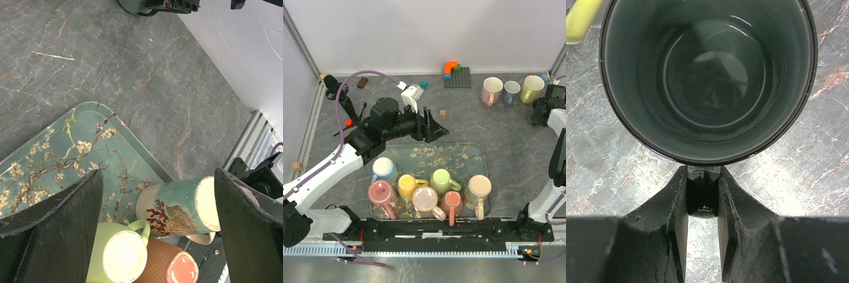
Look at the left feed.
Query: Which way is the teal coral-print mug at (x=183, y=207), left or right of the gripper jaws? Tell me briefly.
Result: Right, no doubt.
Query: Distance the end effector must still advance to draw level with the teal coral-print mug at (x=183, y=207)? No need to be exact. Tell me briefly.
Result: 7 centimeters.
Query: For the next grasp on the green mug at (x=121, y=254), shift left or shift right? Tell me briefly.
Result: The green mug at (x=121, y=254)? left.
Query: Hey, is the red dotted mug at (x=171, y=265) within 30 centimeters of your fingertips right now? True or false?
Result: true
